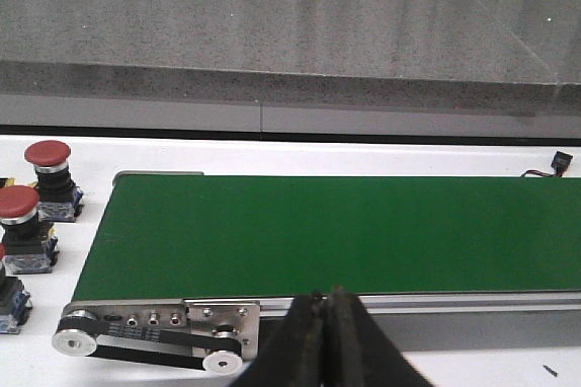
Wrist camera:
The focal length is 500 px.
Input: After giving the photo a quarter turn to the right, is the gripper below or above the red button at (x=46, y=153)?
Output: below
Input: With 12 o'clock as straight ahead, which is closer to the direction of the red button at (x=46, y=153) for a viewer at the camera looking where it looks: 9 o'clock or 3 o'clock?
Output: 9 o'clock
